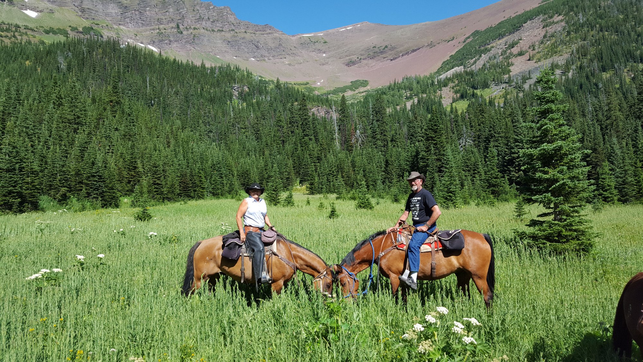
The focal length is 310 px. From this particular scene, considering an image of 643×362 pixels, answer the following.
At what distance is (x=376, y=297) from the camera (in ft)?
18.8

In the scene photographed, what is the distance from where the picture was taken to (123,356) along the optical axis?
3863mm

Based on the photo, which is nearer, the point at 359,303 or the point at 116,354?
the point at 116,354

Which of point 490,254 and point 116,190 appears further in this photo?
point 116,190

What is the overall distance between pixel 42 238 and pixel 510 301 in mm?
16226

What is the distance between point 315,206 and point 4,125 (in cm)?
7085

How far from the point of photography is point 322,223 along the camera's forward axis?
18156 mm

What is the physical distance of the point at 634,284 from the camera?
130 inches

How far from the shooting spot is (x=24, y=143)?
2020 inches

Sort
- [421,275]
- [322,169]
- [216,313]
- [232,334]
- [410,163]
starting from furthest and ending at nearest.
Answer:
[322,169], [410,163], [421,275], [216,313], [232,334]

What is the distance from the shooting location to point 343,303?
205 inches

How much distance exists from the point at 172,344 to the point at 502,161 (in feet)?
205

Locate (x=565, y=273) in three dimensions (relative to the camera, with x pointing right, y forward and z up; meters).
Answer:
(6.40, 8.10, -2.44)

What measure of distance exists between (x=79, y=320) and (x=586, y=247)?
1350cm

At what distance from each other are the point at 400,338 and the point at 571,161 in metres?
10.6

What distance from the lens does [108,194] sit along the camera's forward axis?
1436 inches

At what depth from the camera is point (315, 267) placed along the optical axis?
6.36 m

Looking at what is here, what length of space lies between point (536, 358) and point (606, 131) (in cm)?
9698

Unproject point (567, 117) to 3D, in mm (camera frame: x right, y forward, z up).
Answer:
(62030, 77812, 15984)

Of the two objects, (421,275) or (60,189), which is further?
(60,189)

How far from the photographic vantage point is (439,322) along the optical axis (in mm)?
4129

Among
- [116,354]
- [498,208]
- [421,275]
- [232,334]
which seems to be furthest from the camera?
[498,208]

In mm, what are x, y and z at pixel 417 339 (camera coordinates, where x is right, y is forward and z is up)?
(1192, 3830, -1965)
